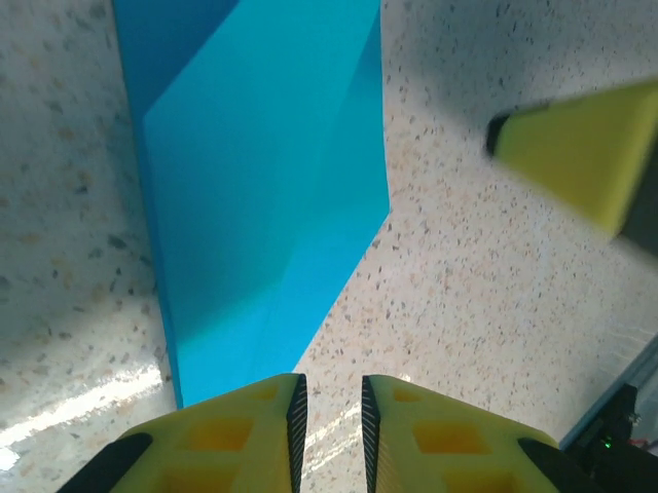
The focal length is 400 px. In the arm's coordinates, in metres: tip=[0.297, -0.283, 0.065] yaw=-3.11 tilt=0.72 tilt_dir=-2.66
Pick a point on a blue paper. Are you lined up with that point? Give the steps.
Blue paper: at (254, 95)
Where the gripper would land, going straight down: (237, 324)
Gap right in the picture ≈ 0.008 m
Gap up in the picture ≈ 0.075 m
Picture right, in the arm's axes = (cos(yaw), sin(yaw)) = (cos(-3.11), sin(-3.11)) = (-1.000, -0.032)
Picture up, in the arm's axes = (-sin(yaw), cos(yaw)) = (0.032, -1.000)
Move = gap right × picture right + gap up × picture up = 0.008 × (-1.000, -0.032) + 0.075 × (0.032, -1.000) = (-0.006, -0.075) m
Goal = tip + move = (0.297, -0.283) + (-0.006, -0.075) = (0.291, -0.358) m
Distance to move = √((-0.006)² + (-0.075)²) = 0.075 m
Lined up (within 0.02 m)? 0.075 ≥ 0.02, so no
